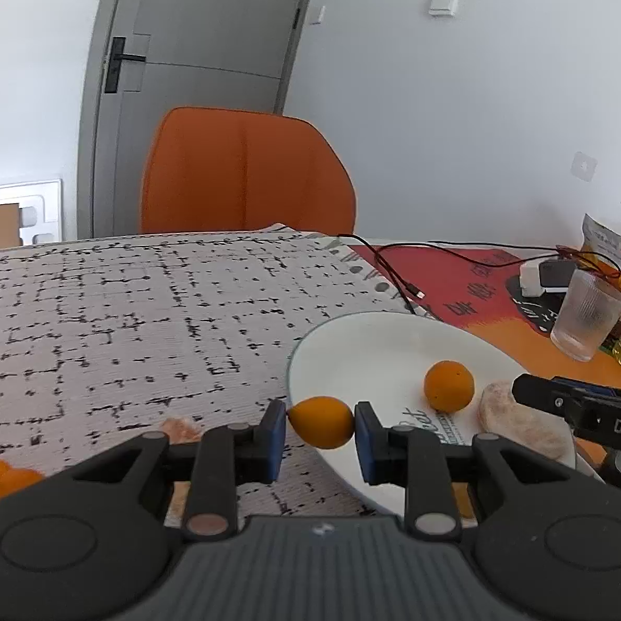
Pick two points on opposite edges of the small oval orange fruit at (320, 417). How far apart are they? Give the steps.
Physical span ≈ 2.0 cm
Edge pixels: (318, 396), (324, 449)
Span in pixels = sqrt((324 - 318)^2 + (449 - 396)^2) = 53 px
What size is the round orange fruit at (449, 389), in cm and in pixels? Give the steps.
Physical span ≈ 3.9 cm
Edge pixels: (449, 360), (449, 414)
Span in pixels = 414 - 360 = 54 px
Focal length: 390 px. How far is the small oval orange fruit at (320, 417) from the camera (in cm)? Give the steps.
Distance from the camera = focal length * physical span / span in pixels = 390 * 2.0 / 53 = 14.7 cm
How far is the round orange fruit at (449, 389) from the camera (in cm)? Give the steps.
Distance from the camera = focal length * physical span / span in pixels = 390 * 3.9 / 54 = 28.2 cm
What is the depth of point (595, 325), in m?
0.401
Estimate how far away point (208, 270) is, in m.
0.385
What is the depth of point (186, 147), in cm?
61.8
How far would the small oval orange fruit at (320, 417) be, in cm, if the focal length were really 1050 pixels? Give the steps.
Distance from the camera = focal length * physical span / span in pixels = 1050 * 2.0 / 53 = 39.6 cm
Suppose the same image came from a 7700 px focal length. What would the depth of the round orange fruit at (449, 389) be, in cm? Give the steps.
Distance from the camera = focal length * physical span / span in pixels = 7700 * 3.9 / 54 = 556.1 cm
